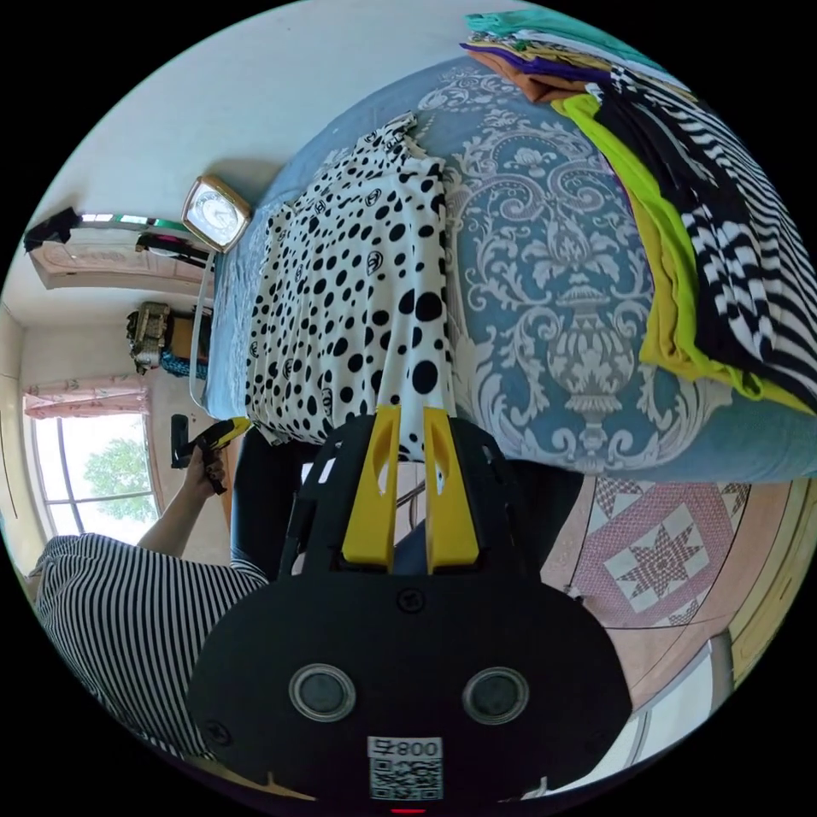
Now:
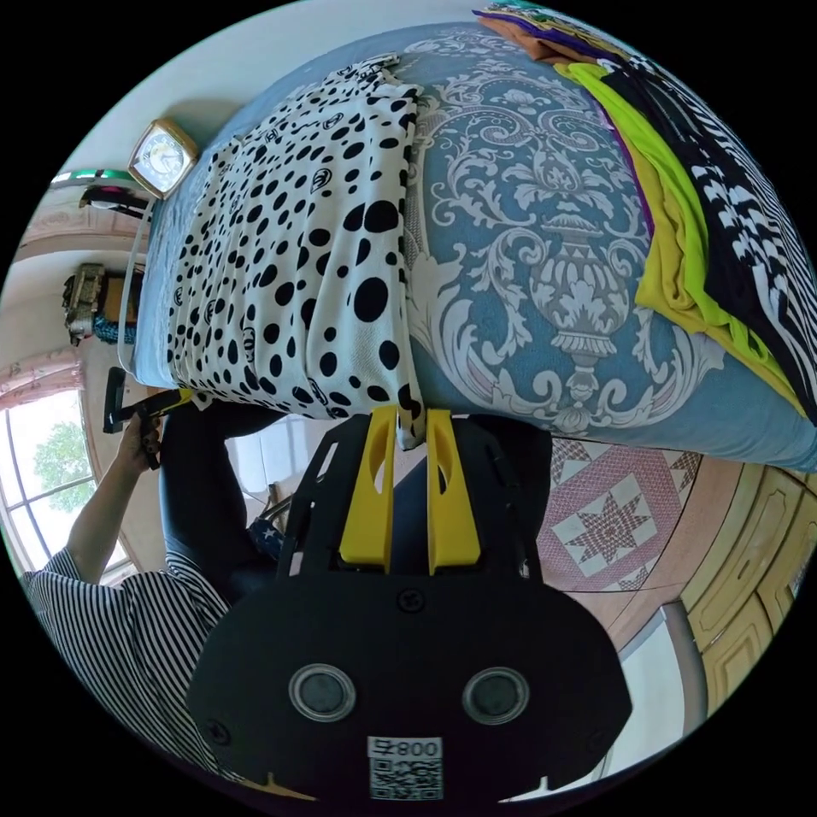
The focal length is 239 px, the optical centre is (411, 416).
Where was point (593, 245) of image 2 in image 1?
[601, 313]
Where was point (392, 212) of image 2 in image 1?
[437, 302]
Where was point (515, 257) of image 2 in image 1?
[535, 335]
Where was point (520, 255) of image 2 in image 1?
[539, 332]
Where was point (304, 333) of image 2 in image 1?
[374, 398]
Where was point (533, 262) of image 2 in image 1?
[550, 338]
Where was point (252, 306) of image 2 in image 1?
[329, 371]
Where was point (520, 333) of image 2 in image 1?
[540, 400]
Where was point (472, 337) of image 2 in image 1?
[502, 405]
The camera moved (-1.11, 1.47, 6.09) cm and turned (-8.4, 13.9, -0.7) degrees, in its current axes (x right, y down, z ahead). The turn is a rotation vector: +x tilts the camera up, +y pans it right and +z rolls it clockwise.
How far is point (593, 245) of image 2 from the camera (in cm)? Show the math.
In image 1: (601, 313)
Lens distortion: too large to triangulate
Depth ≈ 12.3 cm
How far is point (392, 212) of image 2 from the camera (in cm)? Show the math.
In image 1: (437, 302)
Lens distortion: too large to triangulate
Depth ≈ 15.8 cm
